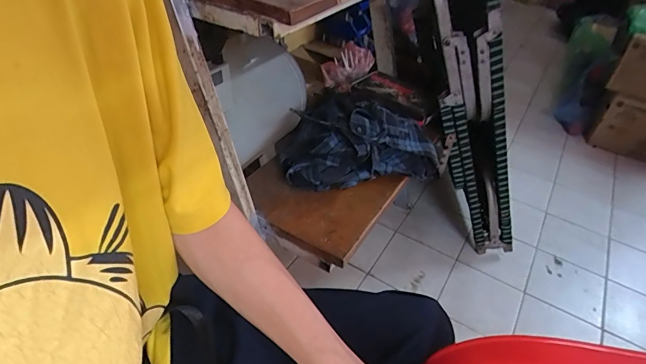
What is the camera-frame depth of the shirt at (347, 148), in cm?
82.0
